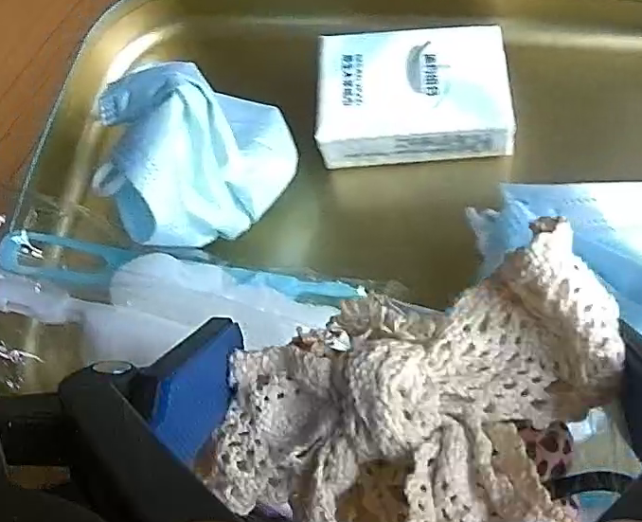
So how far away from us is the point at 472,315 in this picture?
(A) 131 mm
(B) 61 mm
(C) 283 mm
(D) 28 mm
(A) 131 mm
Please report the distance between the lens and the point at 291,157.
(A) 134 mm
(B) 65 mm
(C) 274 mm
(C) 274 mm
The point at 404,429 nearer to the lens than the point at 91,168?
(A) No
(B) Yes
(B) Yes
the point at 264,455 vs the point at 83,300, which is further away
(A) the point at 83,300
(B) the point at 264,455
(A) the point at 83,300
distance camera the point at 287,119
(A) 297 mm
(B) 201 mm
(A) 297 mm
